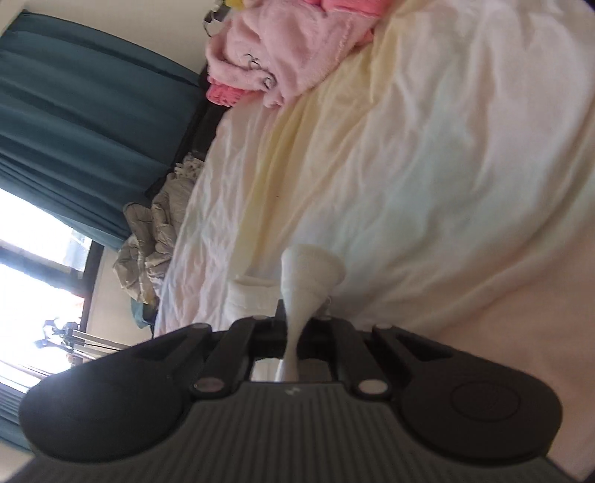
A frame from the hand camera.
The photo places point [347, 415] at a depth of 4.7 cm.
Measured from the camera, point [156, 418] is 4.2 cm away.
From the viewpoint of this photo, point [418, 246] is 16.4 cm away.
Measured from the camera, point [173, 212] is 109.6 cm away.
